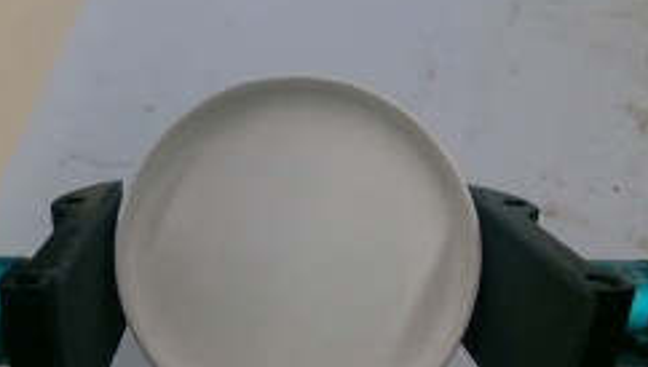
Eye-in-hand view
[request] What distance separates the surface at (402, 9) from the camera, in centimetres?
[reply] The camera is 35.6cm from the surface at (402, 9).
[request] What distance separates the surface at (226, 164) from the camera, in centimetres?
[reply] The camera is 8.8cm from the surface at (226, 164).
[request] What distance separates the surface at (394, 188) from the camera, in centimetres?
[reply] The camera is 9.1cm from the surface at (394, 188).
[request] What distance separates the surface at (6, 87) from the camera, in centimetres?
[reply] The camera is 33.6cm from the surface at (6, 87).
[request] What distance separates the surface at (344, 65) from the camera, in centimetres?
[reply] The camera is 34.5cm from the surface at (344, 65).
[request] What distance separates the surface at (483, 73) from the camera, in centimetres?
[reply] The camera is 35.2cm from the surface at (483, 73).
